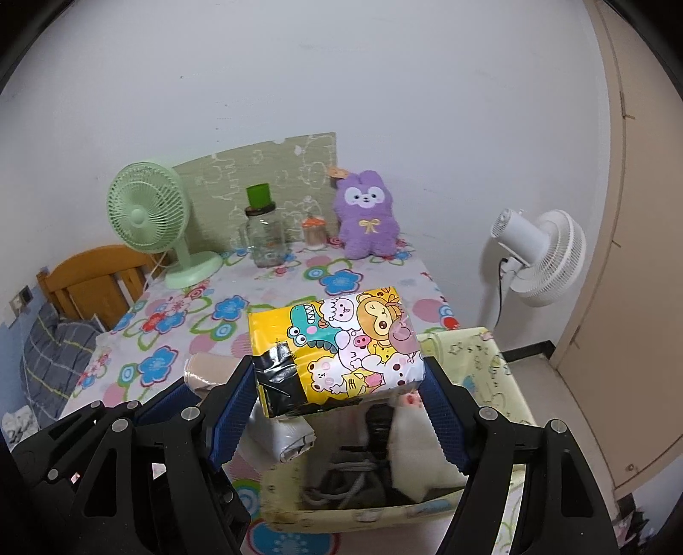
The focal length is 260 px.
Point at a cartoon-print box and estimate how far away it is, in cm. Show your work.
Location: (337, 351)
Endpoints: (255, 368), (416, 336)
Apparent size = √((416 − 255)² + (368 − 336)²) = 164 px
Actual size ≈ 7.2 cm
Depth = focal length × actual size ÷ apparent size = 260 × 7.2 ÷ 164 = 11.4 cm
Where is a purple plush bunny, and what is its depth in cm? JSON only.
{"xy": [363, 201], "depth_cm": 56.0}
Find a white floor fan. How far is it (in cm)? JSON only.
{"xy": [546, 249], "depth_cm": 51.6}
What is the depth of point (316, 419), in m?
0.215
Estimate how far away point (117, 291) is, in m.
0.735
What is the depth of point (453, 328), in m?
0.370
